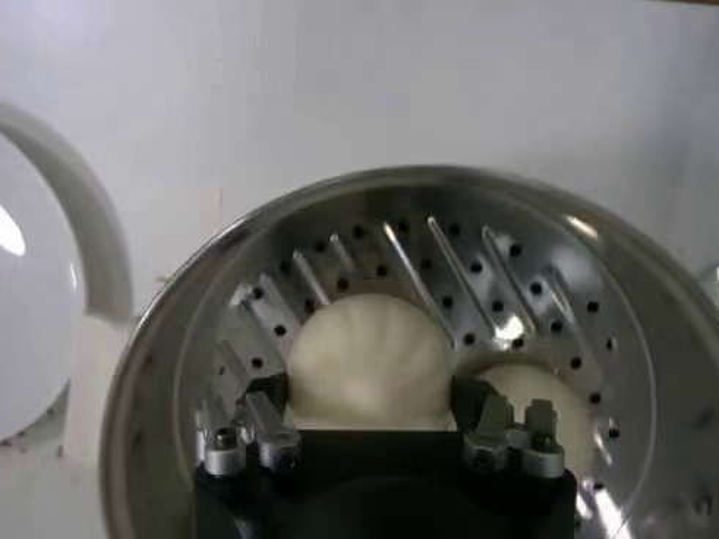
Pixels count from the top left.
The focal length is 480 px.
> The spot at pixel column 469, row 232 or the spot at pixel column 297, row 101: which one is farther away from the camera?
spot at pixel column 297, row 101
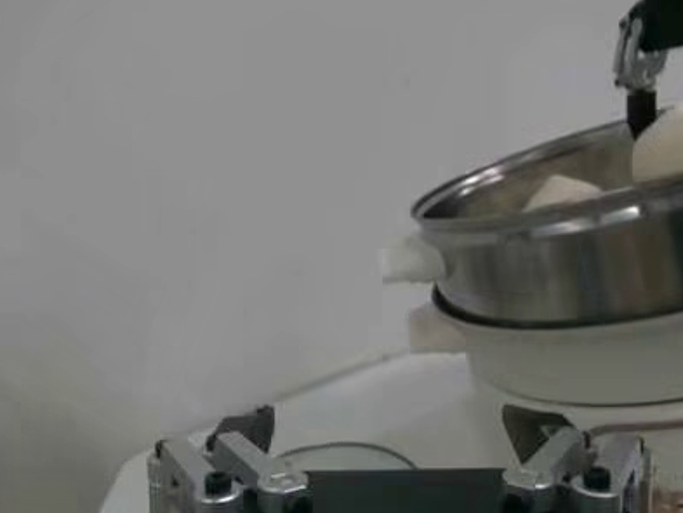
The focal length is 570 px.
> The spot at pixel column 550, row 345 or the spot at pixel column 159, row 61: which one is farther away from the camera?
spot at pixel column 159, row 61
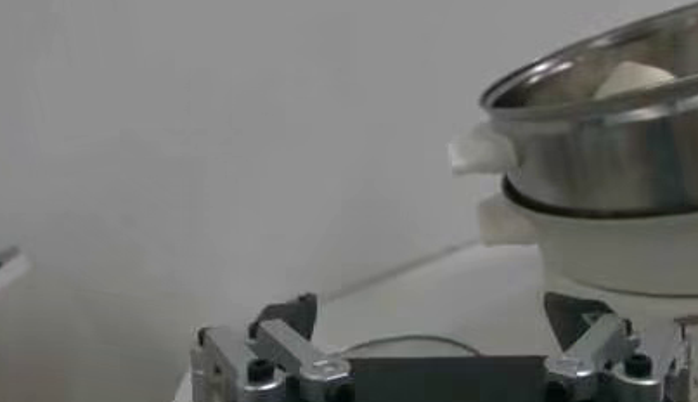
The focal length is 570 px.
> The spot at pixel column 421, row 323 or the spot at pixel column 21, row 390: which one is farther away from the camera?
spot at pixel column 21, row 390
